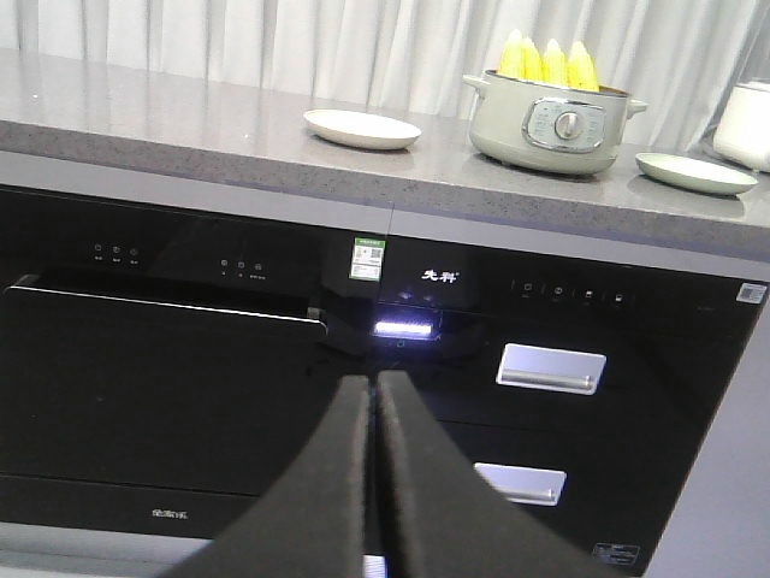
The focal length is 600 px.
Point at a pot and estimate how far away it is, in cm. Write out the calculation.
Position in the image: (533, 125)
Edge pixels: (475, 114), (621, 136)
Size in pixels = sqrt((621 - 475)^2 + (136 - 114)^2) = 148 px
Real size: about 23.9 cm
Depth = focal length * real size / size in pixels = 600 * 23.9 / 148 = 96.9 cm
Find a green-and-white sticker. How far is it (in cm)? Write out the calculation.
Position in the image: (367, 249)
Edge pixels: (351, 257), (381, 262)
Size in pixels = sqrt((381 - 351)^2 + (262 - 257)^2) = 30 px
Real size: about 4.4 cm
Depth = focal length * real size / size in pixels = 600 * 4.4 / 30 = 88.0 cm
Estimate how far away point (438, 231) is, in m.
0.863
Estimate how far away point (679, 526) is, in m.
1.089
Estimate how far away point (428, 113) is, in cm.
147.9
